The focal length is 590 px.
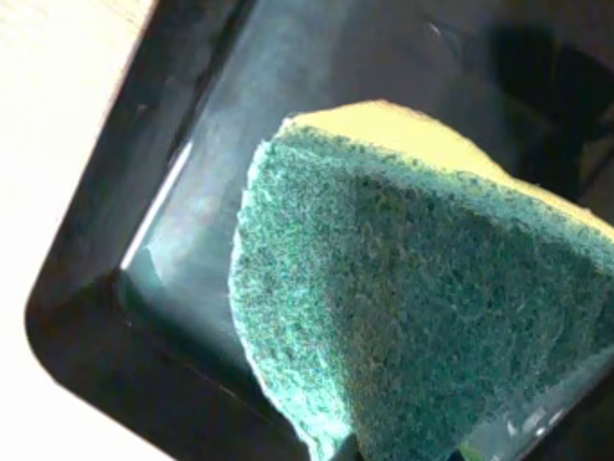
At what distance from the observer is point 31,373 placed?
0.908 ft

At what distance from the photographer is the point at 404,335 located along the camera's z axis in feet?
0.259

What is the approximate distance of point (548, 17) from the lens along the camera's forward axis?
17.1 cm

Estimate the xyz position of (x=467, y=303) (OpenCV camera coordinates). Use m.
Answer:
(0.022, 0.010, 0.077)

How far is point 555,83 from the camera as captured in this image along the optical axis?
175mm

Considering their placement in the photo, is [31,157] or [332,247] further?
[31,157]

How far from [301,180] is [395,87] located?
0.118 metres

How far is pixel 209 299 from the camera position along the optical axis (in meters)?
0.235

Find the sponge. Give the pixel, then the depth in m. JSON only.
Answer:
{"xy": [429, 296], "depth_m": 0.077}

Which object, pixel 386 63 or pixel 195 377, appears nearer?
pixel 386 63

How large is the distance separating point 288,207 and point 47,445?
0.838ft

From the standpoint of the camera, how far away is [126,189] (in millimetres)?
211

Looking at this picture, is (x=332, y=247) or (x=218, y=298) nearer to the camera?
(x=332, y=247)

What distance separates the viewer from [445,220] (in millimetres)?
75

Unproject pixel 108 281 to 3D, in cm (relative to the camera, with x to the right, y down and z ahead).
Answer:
(-7.5, 2.0, 23.8)

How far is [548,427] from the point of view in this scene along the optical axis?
0.206 m

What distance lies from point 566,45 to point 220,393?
7.07 inches

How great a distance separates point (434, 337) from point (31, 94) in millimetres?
206
